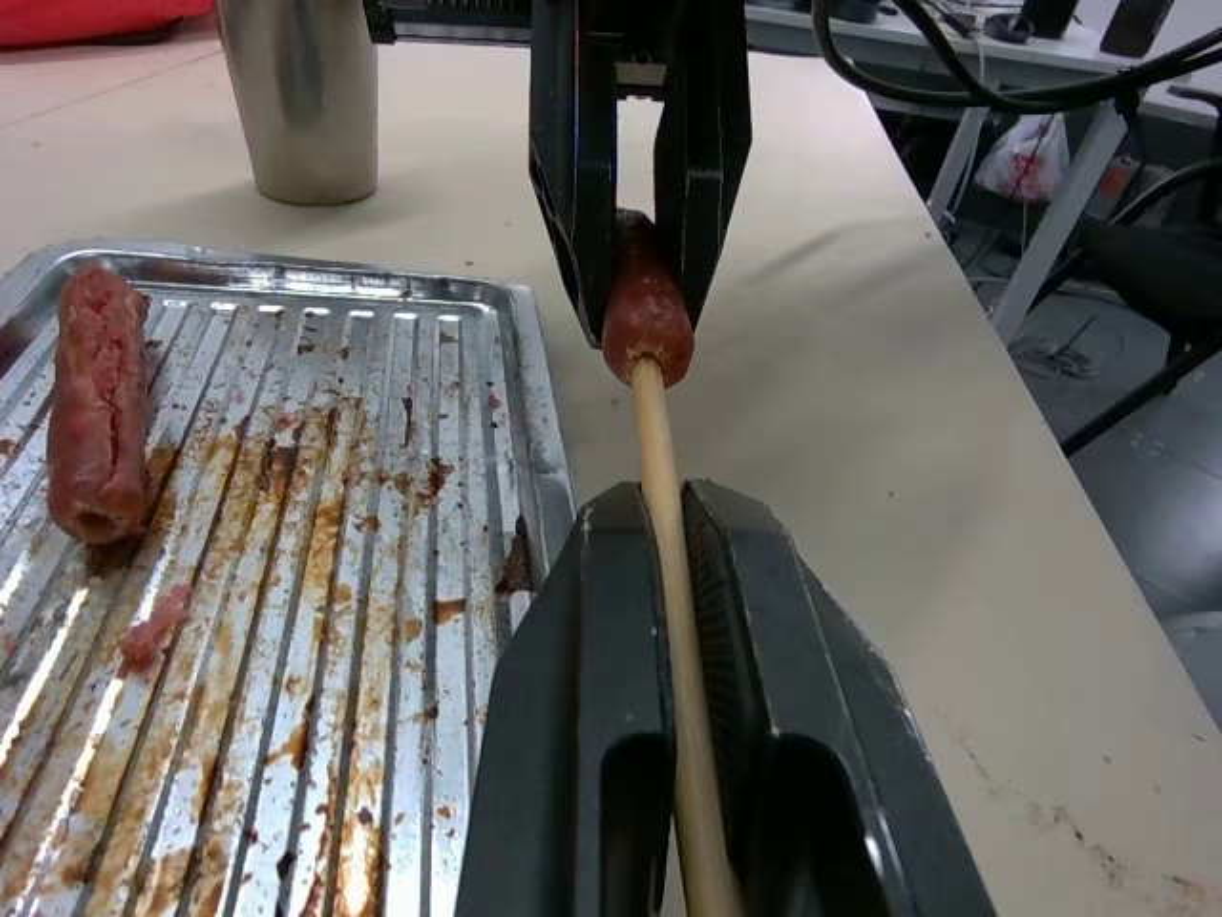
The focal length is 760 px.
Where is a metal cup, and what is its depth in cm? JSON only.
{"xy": [302, 56], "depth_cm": 27.3}
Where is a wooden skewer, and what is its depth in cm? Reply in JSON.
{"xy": [711, 887], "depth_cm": 6.4}
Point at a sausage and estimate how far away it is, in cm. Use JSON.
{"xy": [100, 396], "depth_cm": 16.3}
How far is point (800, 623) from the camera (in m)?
0.068
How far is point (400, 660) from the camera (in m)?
0.138
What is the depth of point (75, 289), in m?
0.192
